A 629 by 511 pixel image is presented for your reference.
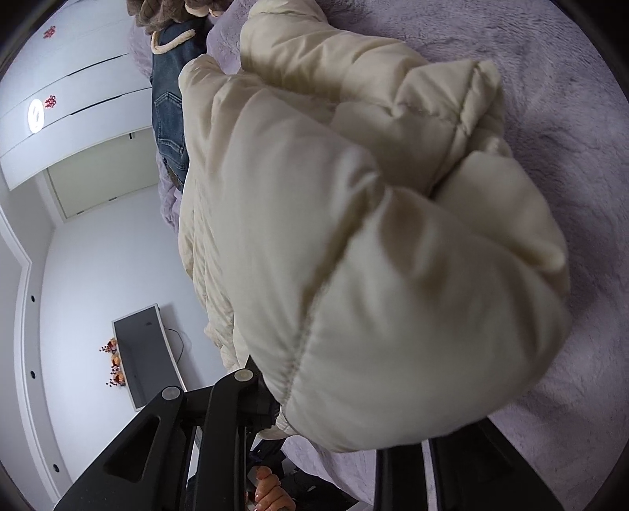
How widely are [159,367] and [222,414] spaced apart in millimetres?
1667

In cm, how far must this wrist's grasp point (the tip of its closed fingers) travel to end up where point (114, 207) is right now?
306.3

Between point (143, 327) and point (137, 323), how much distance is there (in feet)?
0.209

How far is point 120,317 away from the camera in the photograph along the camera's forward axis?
143.6cm

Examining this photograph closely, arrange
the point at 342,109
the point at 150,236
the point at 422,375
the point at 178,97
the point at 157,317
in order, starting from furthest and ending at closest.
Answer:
the point at 150,236, the point at 157,317, the point at 178,97, the point at 342,109, the point at 422,375

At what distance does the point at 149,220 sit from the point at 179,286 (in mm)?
959

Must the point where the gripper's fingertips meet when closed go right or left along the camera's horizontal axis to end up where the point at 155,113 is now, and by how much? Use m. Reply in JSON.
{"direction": "left", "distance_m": 0.307}

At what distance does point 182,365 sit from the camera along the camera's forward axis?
54.70 inches

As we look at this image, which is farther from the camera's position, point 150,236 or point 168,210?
point 150,236

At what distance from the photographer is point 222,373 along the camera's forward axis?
1442mm

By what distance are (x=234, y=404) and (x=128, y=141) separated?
111.16 inches

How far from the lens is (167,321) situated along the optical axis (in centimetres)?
154.8

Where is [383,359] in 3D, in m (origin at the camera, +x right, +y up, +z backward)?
(0.015, -0.018, -0.044)

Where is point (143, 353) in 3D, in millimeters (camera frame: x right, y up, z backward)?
(-1131, -590, -1289)

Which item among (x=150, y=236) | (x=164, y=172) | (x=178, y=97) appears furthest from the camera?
(x=150, y=236)

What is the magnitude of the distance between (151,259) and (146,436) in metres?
2.246

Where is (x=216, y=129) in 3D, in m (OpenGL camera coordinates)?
(-0.027, 0.041, -0.059)

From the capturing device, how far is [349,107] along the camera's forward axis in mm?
61

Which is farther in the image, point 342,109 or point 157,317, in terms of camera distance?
point 157,317

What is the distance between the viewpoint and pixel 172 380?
125.3cm

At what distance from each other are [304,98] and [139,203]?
2.957 m

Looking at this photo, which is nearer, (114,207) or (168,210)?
(168,210)

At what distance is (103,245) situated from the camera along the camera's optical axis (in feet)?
5.758

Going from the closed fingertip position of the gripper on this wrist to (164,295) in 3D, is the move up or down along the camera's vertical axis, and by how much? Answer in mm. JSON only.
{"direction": "down", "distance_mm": 189}

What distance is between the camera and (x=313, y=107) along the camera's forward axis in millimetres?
68

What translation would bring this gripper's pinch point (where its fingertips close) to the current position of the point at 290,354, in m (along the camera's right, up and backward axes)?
(-0.005, 0.015, 0.074)

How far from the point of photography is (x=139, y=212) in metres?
2.118
